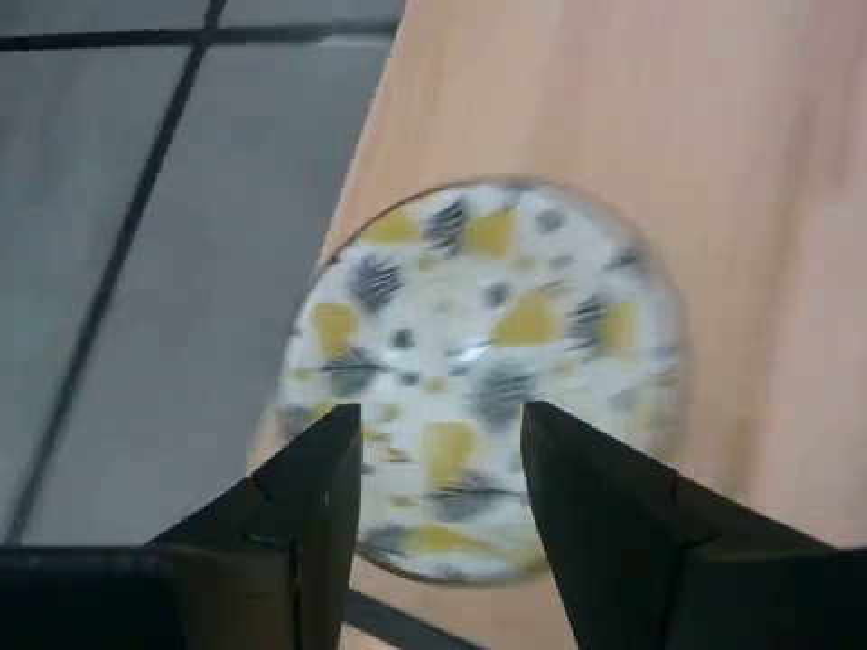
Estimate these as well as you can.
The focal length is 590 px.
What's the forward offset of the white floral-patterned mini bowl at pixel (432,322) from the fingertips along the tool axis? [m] 0.116
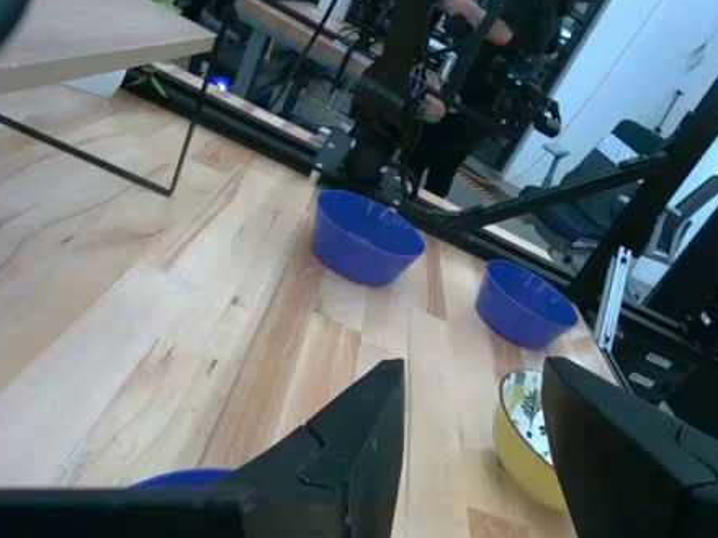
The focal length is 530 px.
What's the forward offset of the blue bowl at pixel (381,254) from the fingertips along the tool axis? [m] 0.384
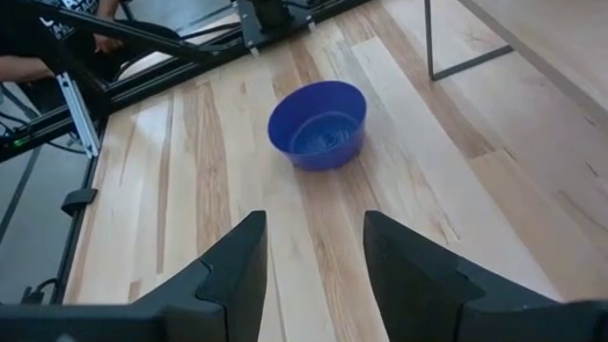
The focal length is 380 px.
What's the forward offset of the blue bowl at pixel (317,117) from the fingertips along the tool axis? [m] 0.383
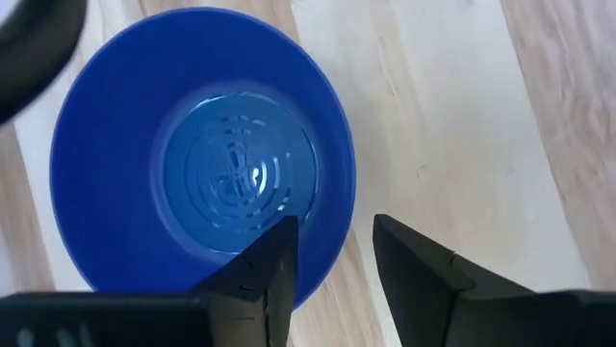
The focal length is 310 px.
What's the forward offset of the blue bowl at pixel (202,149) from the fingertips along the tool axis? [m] 0.056
